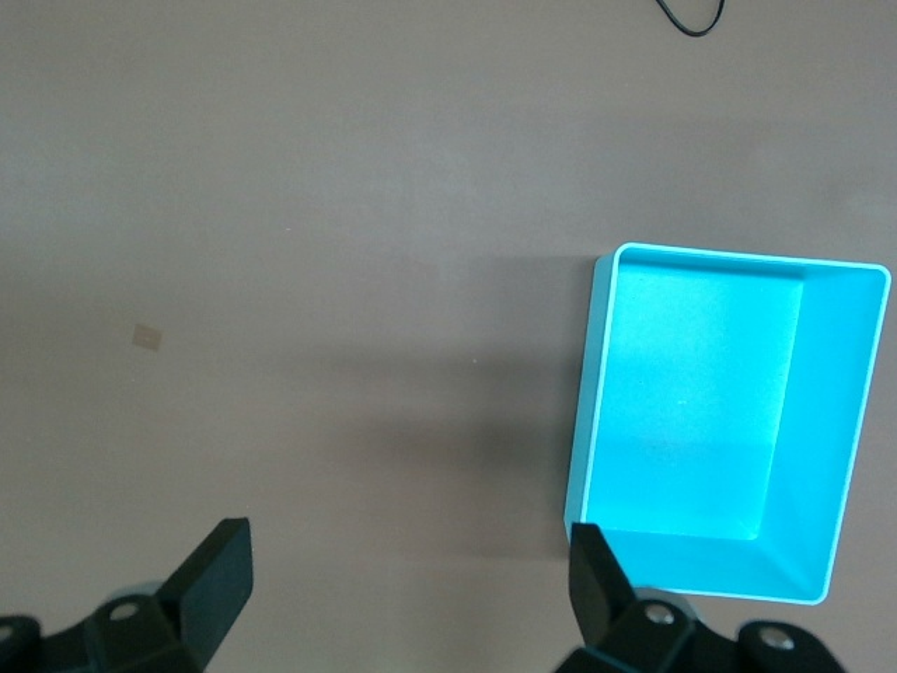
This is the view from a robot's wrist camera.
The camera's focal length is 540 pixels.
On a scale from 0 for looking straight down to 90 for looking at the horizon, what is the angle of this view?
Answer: 7 deg
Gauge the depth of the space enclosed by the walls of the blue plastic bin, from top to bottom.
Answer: 9.7 cm
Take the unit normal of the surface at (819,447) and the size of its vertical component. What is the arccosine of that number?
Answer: 88 deg
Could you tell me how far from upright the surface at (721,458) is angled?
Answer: 90 deg
